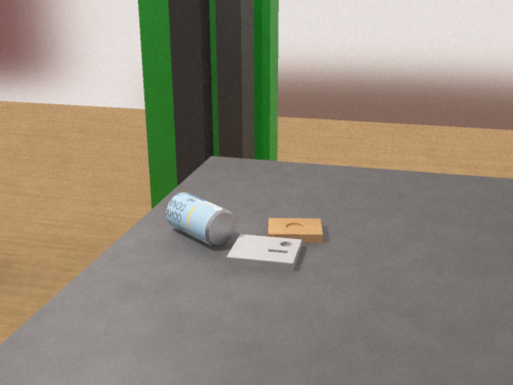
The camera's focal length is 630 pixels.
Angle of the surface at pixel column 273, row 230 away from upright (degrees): 88 deg
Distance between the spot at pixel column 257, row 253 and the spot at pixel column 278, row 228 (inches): 4 inches
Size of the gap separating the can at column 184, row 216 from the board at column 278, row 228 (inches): 2 inches
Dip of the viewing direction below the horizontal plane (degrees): 20 deg
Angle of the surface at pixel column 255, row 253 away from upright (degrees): 90 deg
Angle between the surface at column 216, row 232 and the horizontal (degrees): 90 deg
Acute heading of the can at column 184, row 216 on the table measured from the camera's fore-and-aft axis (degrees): 43 deg
